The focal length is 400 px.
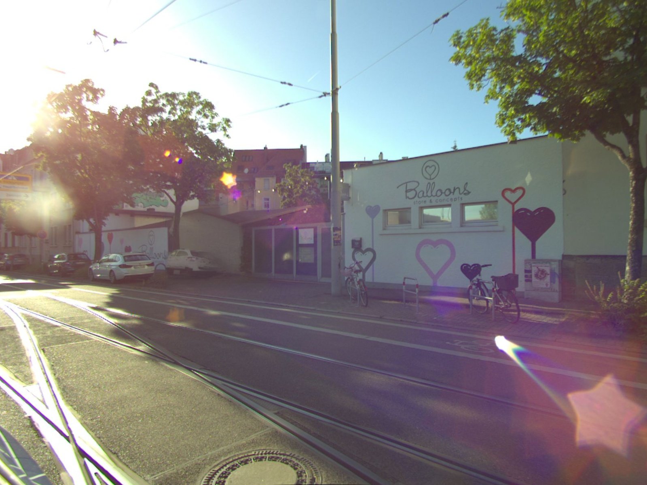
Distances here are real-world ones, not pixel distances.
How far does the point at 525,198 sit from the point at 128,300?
12036mm

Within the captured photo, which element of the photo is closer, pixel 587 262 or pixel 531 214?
pixel 587 262

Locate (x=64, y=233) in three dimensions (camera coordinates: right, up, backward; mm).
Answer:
(-23058, 783, -35945)

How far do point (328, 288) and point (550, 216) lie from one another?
7641 millimetres

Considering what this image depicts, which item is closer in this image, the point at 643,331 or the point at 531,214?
the point at 643,331

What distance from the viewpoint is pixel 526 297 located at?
1042cm

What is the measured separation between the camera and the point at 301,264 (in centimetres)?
1655

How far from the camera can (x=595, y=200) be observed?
9.74 m

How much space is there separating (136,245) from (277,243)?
13150mm

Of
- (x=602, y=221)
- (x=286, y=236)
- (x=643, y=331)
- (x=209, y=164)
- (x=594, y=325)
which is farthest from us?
(x=286, y=236)

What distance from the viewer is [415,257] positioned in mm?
12847

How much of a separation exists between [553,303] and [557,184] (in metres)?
2.92

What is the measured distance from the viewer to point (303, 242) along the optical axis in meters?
16.5

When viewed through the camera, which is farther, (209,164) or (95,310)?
(209,164)

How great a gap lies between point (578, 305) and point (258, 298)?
8957mm

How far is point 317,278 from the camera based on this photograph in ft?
52.5

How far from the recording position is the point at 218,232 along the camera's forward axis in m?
20.1

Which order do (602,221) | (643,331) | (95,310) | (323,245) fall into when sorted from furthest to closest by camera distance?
(323,245) → (95,310) → (602,221) → (643,331)

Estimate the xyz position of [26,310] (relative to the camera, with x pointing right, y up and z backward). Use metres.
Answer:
(-7.67, -1.70, -10.43)

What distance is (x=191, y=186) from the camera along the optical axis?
1650 centimetres

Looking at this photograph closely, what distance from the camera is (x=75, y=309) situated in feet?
34.3

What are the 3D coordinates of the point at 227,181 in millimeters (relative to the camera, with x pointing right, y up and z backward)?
(-4284, 2673, -18108)

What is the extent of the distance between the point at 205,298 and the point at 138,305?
269cm
